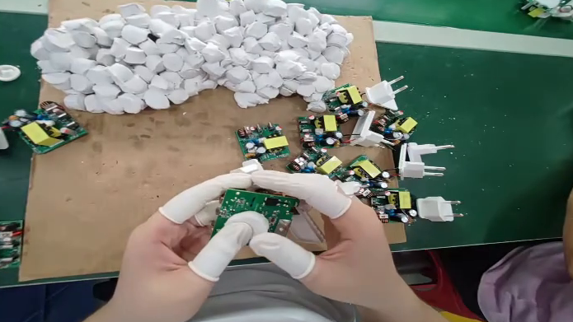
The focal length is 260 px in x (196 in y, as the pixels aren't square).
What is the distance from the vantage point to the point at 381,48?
1.140ft

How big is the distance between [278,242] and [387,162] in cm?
22.2

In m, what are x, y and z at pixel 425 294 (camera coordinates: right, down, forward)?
(0.377, 0.487, 0.783)

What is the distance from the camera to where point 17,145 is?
0.217 m

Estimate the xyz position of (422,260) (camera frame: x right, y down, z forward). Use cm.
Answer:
(67.5, 66.5, 142.3)

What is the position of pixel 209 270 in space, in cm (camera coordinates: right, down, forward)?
(-4.4, 8.1, 14.3)

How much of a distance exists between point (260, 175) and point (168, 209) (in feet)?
0.208

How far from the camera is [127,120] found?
0.807ft

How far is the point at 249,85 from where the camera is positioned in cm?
25.7

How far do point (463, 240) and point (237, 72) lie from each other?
37.7cm

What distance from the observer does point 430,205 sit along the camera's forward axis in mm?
316

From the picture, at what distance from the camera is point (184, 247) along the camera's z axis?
7.01 inches

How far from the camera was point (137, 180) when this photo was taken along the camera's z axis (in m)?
0.242

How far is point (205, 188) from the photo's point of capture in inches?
6.32

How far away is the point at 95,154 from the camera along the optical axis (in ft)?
0.767

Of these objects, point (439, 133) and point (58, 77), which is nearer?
point (58, 77)

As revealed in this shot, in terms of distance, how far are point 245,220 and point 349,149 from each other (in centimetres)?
19.2

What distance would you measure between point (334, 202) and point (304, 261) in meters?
0.048

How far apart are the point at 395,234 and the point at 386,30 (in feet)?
1.116
